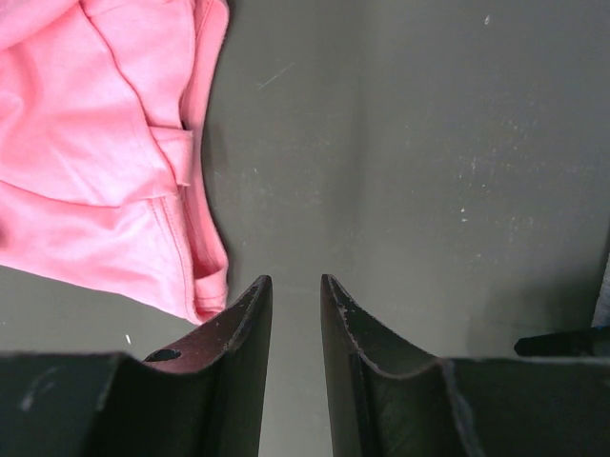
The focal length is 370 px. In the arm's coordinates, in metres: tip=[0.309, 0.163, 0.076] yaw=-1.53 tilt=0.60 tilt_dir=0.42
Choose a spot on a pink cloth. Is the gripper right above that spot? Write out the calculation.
Pink cloth: pixel (105, 211)
Where the gripper would land: (324, 233)
Gap right in the image ≈ -0.130 m
Gap up in the image ≈ 0.007 m
Image right, in the arm's axes = (cos(yaw), sin(yaw)) = (cos(-1.53), sin(-1.53)) = (0.041, -0.999)
Image up, in the arm's axes = (-sin(yaw), cos(yaw)) = (0.999, 0.041)
Move = gap right * image right + gap up * image up = -0.130 * (0.041, -0.999) + 0.007 * (0.999, 0.041) = (0.002, 0.130) m
Goal = tip + move = (0.309, 0.163) + (0.002, 0.130) = (0.311, 0.293) m
Length of the move = sqrt(0.002^2 + 0.130^2) = 0.130 m
Lined up (within 0.02 m)? 0.130 >= 0.02, so no
